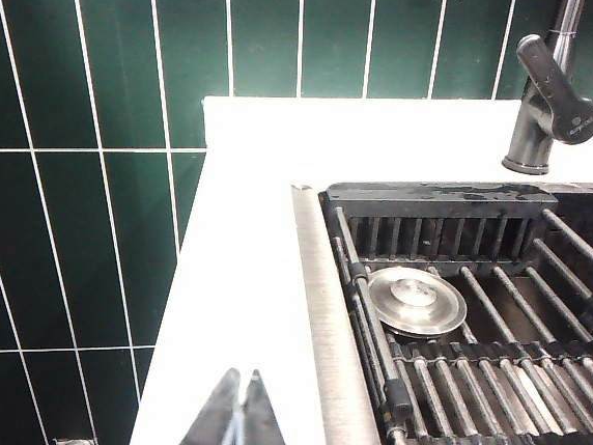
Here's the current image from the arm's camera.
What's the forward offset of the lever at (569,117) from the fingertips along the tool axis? 33.9 centimetres
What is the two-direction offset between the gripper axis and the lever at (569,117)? 25.4 centimetres right, 6.2 centimetres down
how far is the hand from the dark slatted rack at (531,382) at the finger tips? 31.8 centimetres
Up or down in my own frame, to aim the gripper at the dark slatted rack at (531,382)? down
